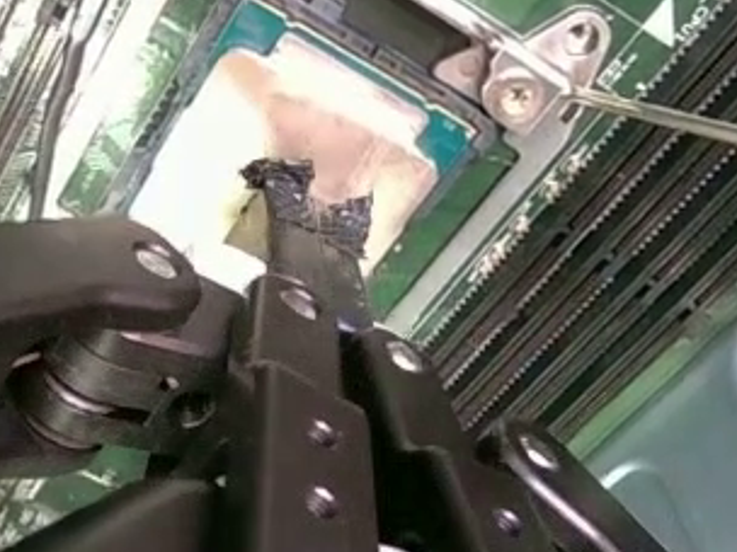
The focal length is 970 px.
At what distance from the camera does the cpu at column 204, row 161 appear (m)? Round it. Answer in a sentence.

The picture puts the cpu at column 204, row 161 at a depth of 0.16m.

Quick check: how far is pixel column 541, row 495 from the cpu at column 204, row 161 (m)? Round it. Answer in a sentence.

The real-world distance between pixel column 541, row 495 and the cpu at column 204, row 161 is approximately 0.08m.

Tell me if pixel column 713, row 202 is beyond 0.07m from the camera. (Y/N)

Y

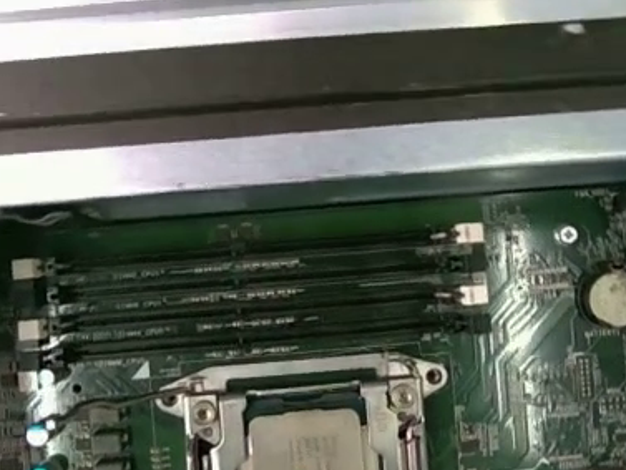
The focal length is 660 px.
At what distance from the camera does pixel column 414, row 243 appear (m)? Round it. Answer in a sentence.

The picture puts pixel column 414, row 243 at a depth of 0.23m.

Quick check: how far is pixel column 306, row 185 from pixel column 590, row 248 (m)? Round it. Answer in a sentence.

The real-world distance between pixel column 306, row 185 and pixel column 590, row 248 is approximately 0.18m.

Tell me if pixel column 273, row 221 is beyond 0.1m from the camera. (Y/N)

Y

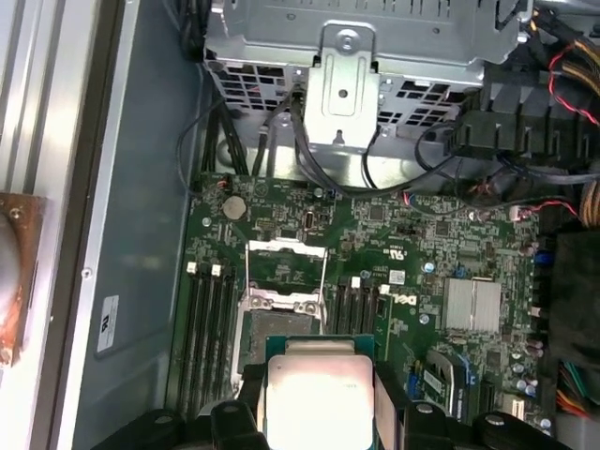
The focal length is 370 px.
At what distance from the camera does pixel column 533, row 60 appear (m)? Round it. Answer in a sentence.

The picture puts pixel column 533, row 60 at a depth of 0.24m.

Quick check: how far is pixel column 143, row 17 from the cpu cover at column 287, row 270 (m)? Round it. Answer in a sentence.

The real-world distance between pixel column 143, row 17 and the cpu cover at column 287, row 270 is approximately 0.21m.

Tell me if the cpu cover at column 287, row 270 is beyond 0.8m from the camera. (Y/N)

N

